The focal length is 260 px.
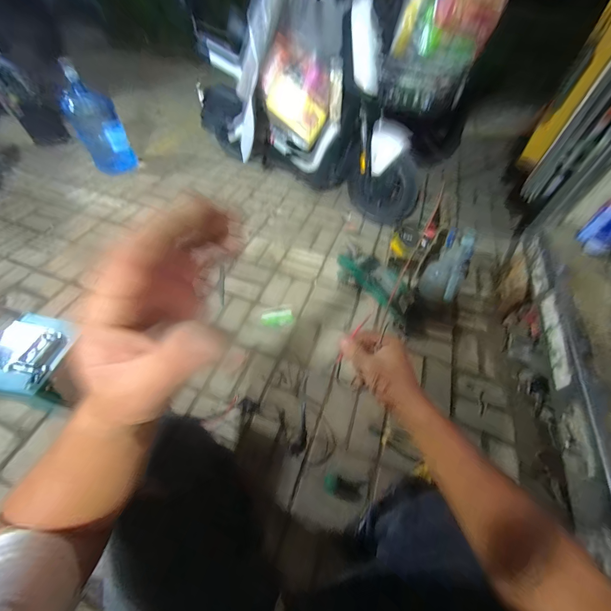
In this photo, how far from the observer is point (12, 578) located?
0.625 ft

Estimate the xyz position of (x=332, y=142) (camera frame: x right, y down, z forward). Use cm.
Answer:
(13.1, -77.9, 125.7)

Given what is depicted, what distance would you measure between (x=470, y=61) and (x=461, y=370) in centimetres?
102.8

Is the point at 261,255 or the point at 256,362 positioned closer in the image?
the point at 256,362

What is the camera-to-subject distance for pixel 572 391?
626mm

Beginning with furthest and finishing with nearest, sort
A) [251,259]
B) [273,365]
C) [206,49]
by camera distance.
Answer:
1. [206,49]
2. [251,259]
3. [273,365]

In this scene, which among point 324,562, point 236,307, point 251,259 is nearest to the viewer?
point 324,562

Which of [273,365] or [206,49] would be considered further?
[206,49]

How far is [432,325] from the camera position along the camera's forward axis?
3.314ft

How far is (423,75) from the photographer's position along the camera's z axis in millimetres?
882

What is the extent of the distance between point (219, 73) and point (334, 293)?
1451 millimetres

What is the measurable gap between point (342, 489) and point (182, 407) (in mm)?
535

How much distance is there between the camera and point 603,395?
566 mm

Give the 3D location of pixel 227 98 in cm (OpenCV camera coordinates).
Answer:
(-46.4, -122.7, 156.0)

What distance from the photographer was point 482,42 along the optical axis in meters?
0.83

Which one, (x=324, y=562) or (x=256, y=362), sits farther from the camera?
(x=256, y=362)

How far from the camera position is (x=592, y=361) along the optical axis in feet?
2.07

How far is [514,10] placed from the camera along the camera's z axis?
176.2 cm

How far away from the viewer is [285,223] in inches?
54.53

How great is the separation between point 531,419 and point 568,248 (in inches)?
23.55

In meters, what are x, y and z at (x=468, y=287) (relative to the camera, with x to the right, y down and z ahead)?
(0.715, -0.077, 1.157)

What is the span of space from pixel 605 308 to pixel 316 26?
134.1 cm

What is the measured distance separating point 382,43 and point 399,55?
8.5cm
